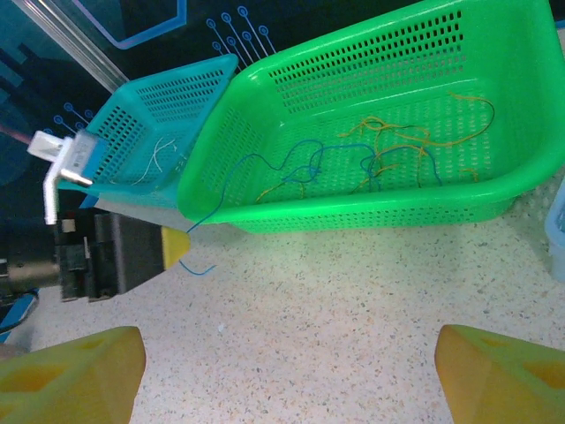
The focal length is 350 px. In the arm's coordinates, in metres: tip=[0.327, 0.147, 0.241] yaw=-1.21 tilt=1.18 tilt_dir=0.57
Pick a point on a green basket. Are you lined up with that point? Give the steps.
Green basket: at (393, 66)
Where the gripper would land if it went straight down: below the picture
Offset right in the picture ≈ 0.063 m
Offset up in the picture ≈ 0.378 m
Picture right, in the arm's axes = (cos(yaw), sin(yaw)) = (cos(-1.21), sin(-1.21)) = (0.353, -0.936)
Picture up, in the arm's axes = (-sin(yaw), cos(yaw)) = (0.936, 0.353)
Move = offset right · picture right + offset up · picture up = 0.063 · (0.353, -0.936) + 0.378 · (0.936, 0.353) = (0.376, 0.074) m
Target = tip + move = (0.327, 0.147) + (0.376, 0.074) = (0.703, 0.221) m
Length of the move = √(0.376² + 0.074²) = 0.383 m
Lined up (within 0.02 m)? 0.383 ≥ 0.02, so no
